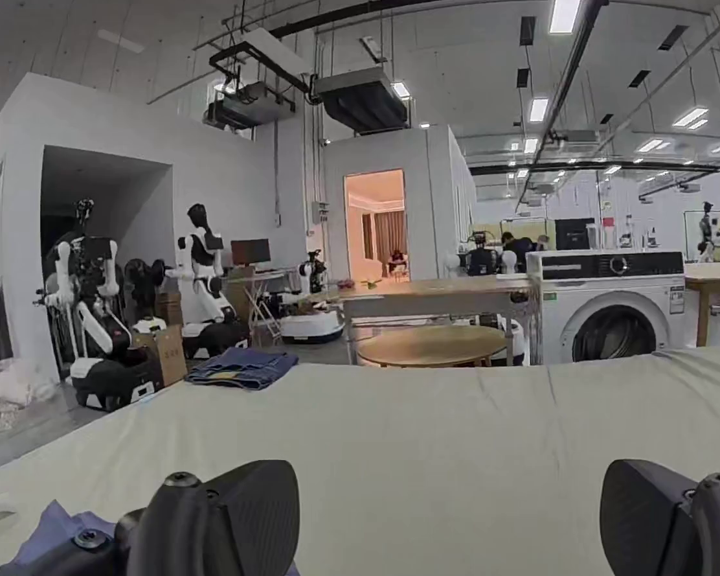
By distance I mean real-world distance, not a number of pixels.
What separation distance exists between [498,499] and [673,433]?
12.43 inches

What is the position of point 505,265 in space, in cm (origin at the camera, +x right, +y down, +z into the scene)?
(107.6, -16.9, 259.4)

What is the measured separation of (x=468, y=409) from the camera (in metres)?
0.662

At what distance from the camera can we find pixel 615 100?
6939 mm

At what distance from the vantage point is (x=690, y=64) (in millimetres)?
4062

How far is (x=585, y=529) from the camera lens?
11.25 inches

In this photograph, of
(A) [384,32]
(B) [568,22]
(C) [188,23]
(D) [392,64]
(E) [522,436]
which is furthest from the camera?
(D) [392,64]

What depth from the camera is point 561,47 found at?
594.8 cm

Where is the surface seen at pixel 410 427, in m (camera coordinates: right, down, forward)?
(0.083, 0.249, 0.625)

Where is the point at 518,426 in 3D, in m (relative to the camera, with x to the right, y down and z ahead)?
(0.263, 0.240, 0.561)

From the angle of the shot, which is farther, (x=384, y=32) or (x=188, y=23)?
(x=384, y=32)

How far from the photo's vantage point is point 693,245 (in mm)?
4776

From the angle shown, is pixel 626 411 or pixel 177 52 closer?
pixel 626 411

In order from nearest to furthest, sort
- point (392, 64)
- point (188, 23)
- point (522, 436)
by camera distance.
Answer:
point (522, 436)
point (188, 23)
point (392, 64)

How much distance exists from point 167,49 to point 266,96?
9.185 feet

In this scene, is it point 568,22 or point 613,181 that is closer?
point 568,22

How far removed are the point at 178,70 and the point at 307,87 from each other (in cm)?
267.7

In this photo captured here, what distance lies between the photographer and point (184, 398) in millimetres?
838

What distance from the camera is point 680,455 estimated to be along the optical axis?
0.338m

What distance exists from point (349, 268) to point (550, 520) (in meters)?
6.463

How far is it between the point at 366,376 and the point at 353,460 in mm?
430

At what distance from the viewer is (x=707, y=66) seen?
4116 mm

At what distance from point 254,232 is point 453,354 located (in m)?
5.144
